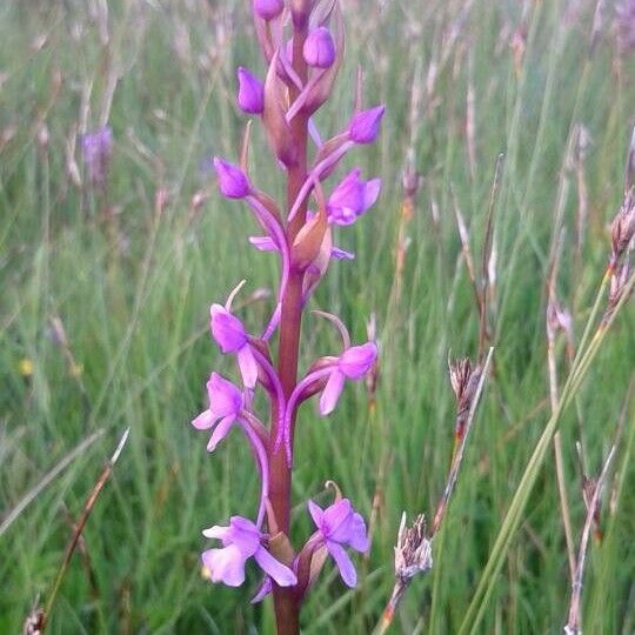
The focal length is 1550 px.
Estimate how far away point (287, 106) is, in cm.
29.4
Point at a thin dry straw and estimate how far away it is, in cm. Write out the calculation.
Pixel: (80, 527)
Endpoints: (40, 633), (127, 428)
Size in pixels = sqrt((127 - 40)^2 + (633 - 428)^2) = 223 px
Actual size: about 4.7 cm
Depth = focal length * actual size / size in pixels = 1550 * 4.7 / 223 = 32.7 cm
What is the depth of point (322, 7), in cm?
29.9
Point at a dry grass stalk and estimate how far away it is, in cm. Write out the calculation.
Pixel: (416, 532)
Endpoints: (381, 633), (492, 348)
Size in pixels = sqrt((492 - 381)^2 + (633 - 348)^2) = 306 px
Actual size: about 5.6 cm
Depth = focal length * actual size / size in pixels = 1550 * 5.6 / 306 = 28.4 cm
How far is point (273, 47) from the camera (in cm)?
29.1
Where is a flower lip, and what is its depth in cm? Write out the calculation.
Pixel: (240, 553)
Endpoints: (204, 534), (296, 579)
Size in pixels = sqrt((296 - 204)^2 + (579 - 534)^2) = 102 px
Actual size: about 1.9 cm
Depth = focal length * actual size / size in pixels = 1550 * 1.9 / 102 = 28.9 cm
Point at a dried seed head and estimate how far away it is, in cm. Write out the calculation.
Pixel: (412, 549)
Endpoints: (407, 580), (416, 516)
Size in pixels = sqrt((416 - 407)^2 + (580 - 516)^2) = 65 px
Actual size: about 1.2 cm
Depth = focal length * actual size / size in pixels = 1550 * 1.2 / 65 = 28.6 cm
